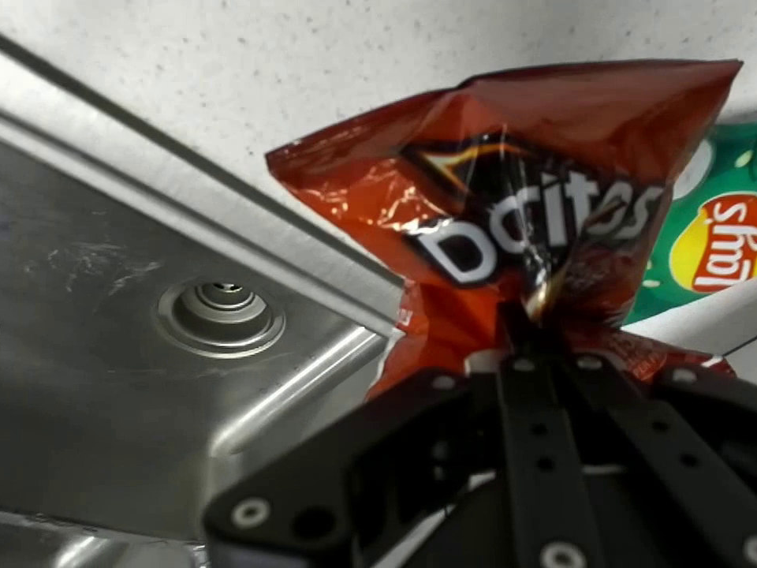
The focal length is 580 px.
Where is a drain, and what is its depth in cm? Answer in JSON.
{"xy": [219, 320], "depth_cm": 56.1}
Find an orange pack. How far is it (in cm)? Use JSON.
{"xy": [496, 180], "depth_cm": 13.1}
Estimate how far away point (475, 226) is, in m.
0.14
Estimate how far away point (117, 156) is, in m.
0.26
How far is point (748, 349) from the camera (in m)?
0.47
